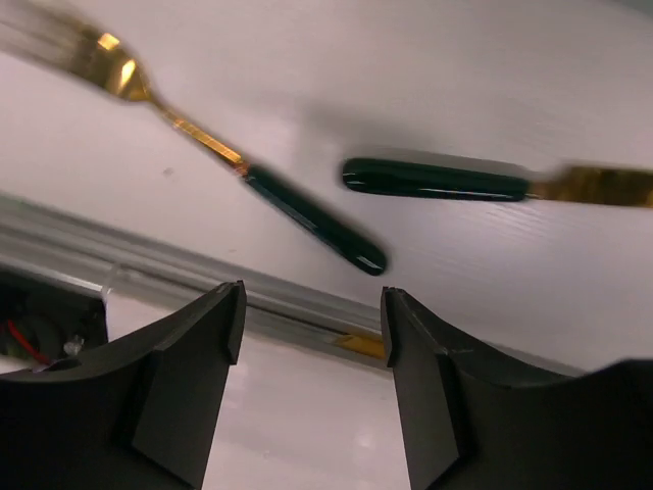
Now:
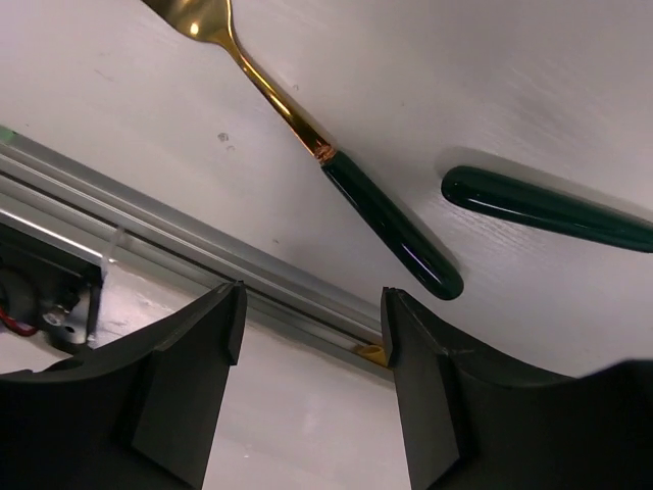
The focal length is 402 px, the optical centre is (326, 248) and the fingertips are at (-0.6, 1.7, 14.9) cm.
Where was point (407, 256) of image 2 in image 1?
[336, 243]
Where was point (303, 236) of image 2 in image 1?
[251, 242]
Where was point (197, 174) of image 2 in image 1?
[157, 206]
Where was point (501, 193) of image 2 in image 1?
[388, 174]
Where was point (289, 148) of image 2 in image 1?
[217, 170]
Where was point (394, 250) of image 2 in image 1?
[326, 241]
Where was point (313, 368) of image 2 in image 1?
[299, 363]
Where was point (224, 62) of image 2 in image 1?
[150, 113]
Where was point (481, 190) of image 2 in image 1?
[372, 174]
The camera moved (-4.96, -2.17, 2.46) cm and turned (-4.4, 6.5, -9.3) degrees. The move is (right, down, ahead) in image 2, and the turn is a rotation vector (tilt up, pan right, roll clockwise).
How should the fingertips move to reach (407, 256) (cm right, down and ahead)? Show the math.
In image 1: (336, 243)
Lens distortion: small
Without the rotation = (336, 243) rotated by (4.4, -6.5, 9.3) degrees = (294, 210)
Shift in x = 294 - 407 = -113 px
Pixels from centre = 294 - 326 = -32 px
Depth = (focal length * move right - pixels from centre * move ahead) / shift = (402 * (-4.96) - (-32) * 2.46) / (-113) = (-1993.92 - (-78.72)) / (-113) = -1915.2 / (-113) = 16.9 cm
Right of the camera = (x - centre x) * depth / focal length = (407 - 326) * 16.9 / 402 = 3.4 cm
Down from the camera = (y - centre y) * depth / focal length = (256 - 248) * 16.9 / 402 = 0.3 cm
From the fingertips = (right, down, depth) - fingertips = (3.4, 0.3, 16.9) - (-0.6, 1.7, 14.9) = (4.0, -1.4, 2.0) cm
Would closing now pinch that exact spot? no
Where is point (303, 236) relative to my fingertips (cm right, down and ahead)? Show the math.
In image 1: (251, 242)
Lens distortion: small
Without the rotation = (251, 242) rotated by (4.4, -6.5, 9.3) degrees = (207, 194)
Shift in x = 207 - 303 = -96 px
Pixels from centre = 207 - 326 = -119 px
Depth = (focal length * move right - pixels from centre * move ahead) / shift = (402 * (-4.96) - (-119) * 2.46) / (-96) = (-1993.92 - (-292.74)) / (-96) = -1701.18 / (-96) = 17.7 cm
Right of the camera = (x - centre x) * depth / focal length = (303 - 326) * 17.7 / 402 = -1.0 cm
Down from the camera = (y - centre y) * depth / focal length = (236 - 248) * 17.7 / 402 = -0.5 cm
From the fingertips = (right, down, depth) - fingertips = (-1.0, -0.5, 17.7) - (-0.6, 1.7, 14.9) = (-0.4, -2.2, 2.8) cm
Would closing now pinch that exact spot? no
